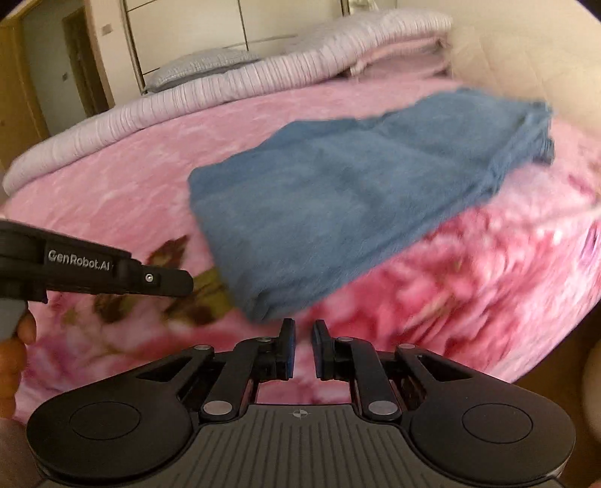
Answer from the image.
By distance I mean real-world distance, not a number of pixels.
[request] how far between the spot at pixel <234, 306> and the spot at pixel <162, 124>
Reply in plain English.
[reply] The spot at pixel <234, 306> and the spot at pixel <162, 124> sit about 30.6 in from each other.
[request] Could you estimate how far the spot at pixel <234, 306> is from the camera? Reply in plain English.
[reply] The z-distance from the camera to the spot at pixel <234, 306> is 6.7 in.
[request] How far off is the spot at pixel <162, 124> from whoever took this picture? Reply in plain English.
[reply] The range from the camera to the spot at pixel <162, 124> is 27.5 in.
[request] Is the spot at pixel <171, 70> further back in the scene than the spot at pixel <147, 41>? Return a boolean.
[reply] false
